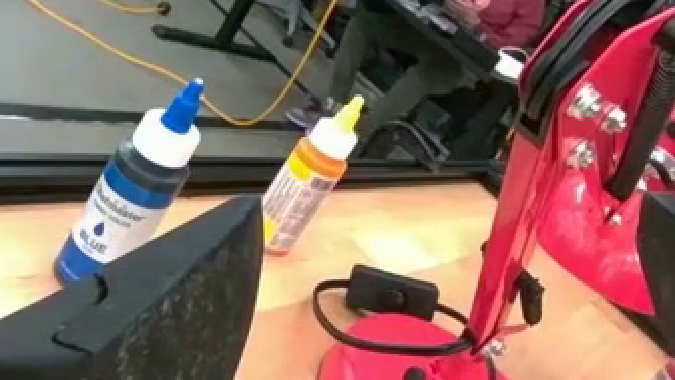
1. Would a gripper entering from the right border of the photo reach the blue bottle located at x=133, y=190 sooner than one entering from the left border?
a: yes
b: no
b
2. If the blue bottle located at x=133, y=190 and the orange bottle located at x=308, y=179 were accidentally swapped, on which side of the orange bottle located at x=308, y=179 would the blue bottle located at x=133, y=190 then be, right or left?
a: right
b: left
a
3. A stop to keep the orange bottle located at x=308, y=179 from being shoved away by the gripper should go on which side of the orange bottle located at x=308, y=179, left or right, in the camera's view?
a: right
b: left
b
